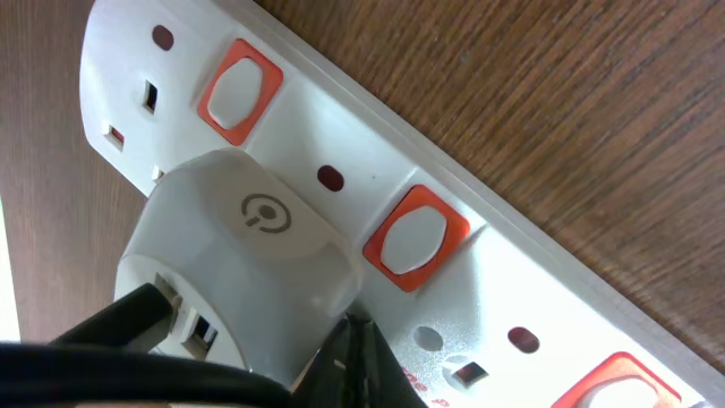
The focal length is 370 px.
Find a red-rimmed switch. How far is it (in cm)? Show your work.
Pixel: (419, 237)
Opposite edges: (386, 275), (446, 204)
Apparent size = sqrt((446 - 386)^2 + (275 - 204)^2) = 93 px
True size: about 2.2 cm
Depth = focal length * true size / apparent size = 370 * 2.2 / 93 = 8.8 cm
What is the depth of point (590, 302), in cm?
7.6
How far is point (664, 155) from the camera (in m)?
0.07
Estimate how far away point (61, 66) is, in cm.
15.4
